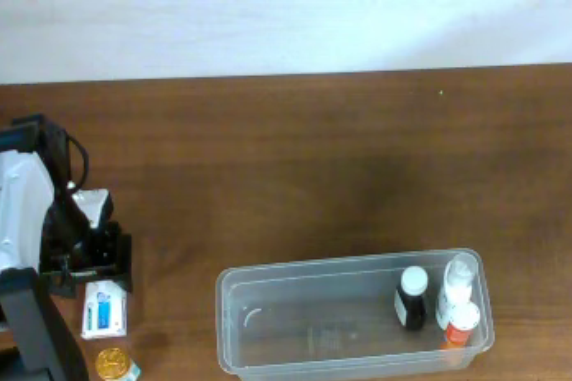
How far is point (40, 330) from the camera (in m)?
0.564
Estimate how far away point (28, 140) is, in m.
0.700
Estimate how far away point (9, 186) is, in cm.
65.4
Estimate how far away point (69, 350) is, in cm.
60.2
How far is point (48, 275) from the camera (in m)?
0.850
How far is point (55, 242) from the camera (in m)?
0.816
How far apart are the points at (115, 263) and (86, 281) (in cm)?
4.6
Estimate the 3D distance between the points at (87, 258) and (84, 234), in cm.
3.4
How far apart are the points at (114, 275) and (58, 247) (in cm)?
7.5
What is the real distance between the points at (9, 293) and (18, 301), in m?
0.009
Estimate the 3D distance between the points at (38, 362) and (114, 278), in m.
0.308
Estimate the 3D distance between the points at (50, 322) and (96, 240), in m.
0.308
